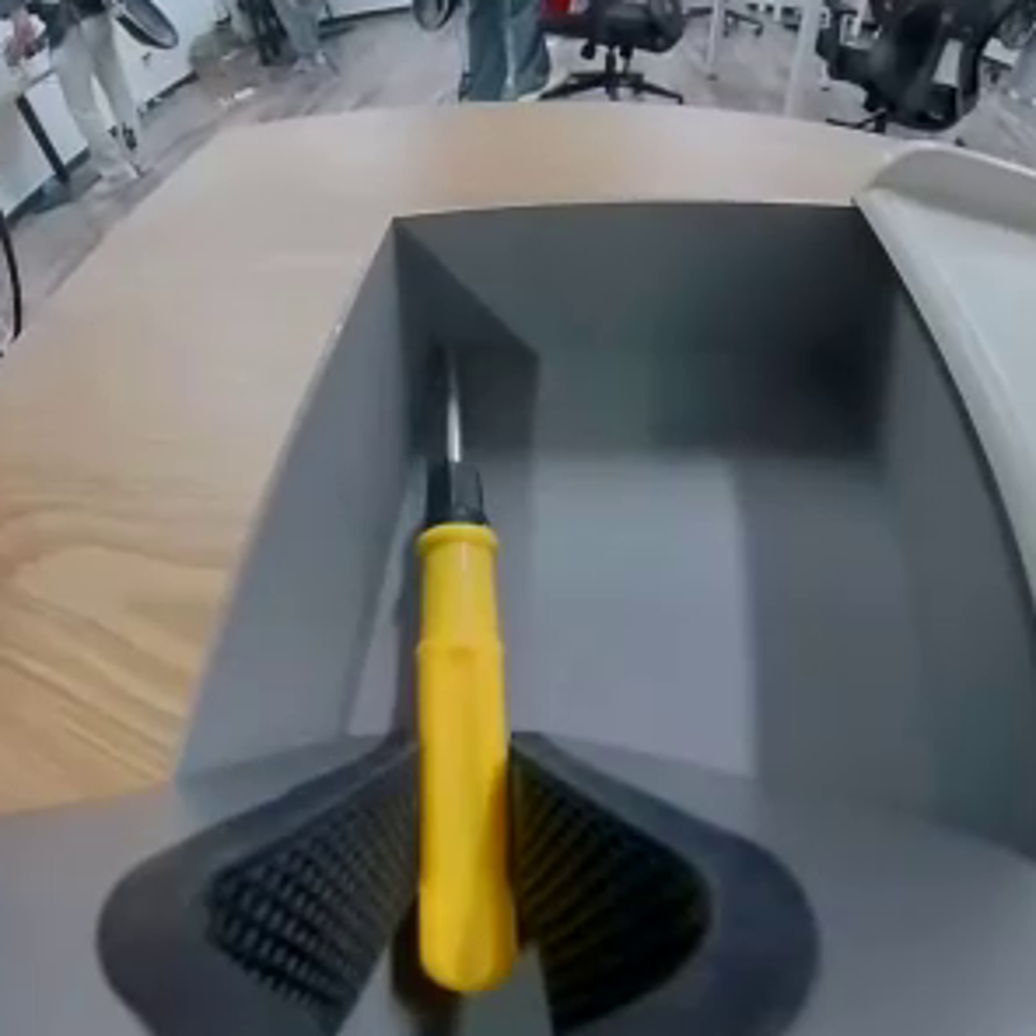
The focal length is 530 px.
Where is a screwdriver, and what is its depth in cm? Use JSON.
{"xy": [456, 687], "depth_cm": 10.8}
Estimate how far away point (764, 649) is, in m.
0.11
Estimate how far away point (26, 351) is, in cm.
22.9
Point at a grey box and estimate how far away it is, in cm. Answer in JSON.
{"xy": [736, 442], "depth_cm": 14.1}
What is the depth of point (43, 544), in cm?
15.7
